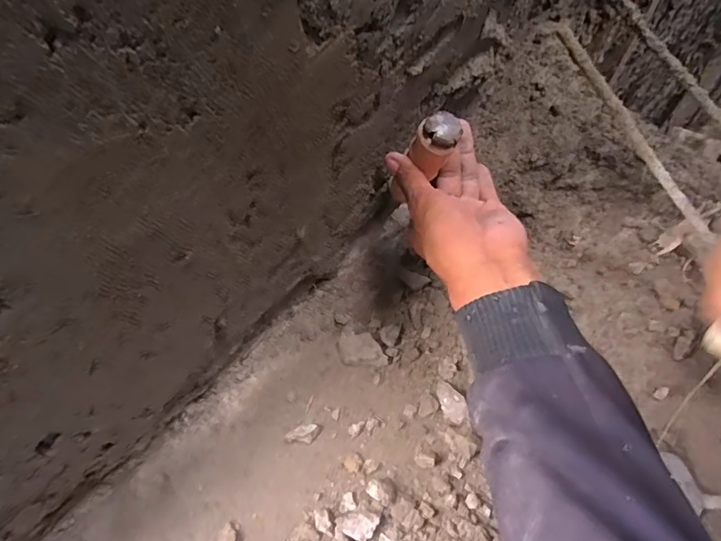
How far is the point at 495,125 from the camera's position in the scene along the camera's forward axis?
521 millimetres

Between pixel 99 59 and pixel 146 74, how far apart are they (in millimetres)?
21

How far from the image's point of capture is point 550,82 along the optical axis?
0.534 metres

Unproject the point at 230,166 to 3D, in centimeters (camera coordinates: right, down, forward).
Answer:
(-7.4, -5.9, 29.7)

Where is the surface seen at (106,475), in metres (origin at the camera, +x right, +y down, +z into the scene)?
(-0.223, 0.180, 0.457)

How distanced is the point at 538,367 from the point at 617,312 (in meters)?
0.266

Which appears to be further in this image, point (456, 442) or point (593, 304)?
point (593, 304)

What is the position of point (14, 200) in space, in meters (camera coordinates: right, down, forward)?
(-0.141, -0.028, 0.213)

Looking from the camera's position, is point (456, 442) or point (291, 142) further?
point (456, 442)

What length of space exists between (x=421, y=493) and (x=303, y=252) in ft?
0.768

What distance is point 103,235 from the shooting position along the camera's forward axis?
10.23 inches

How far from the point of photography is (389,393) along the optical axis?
1.630ft

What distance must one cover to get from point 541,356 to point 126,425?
1.067 ft

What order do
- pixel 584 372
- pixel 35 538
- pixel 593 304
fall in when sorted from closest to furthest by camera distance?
pixel 584 372 → pixel 35 538 → pixel 593 304

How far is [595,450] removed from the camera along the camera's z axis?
10.08 inches

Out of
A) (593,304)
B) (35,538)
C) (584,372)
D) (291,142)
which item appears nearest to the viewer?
(584,372)

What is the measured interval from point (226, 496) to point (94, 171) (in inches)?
13.42

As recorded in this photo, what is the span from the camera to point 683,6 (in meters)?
0.958

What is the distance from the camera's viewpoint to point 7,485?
34.9 centimetres

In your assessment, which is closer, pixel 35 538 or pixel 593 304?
pixel 35 538

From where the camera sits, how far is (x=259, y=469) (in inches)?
18.64

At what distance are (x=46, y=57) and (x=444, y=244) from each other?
0.256 m

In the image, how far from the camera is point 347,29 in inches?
11.44
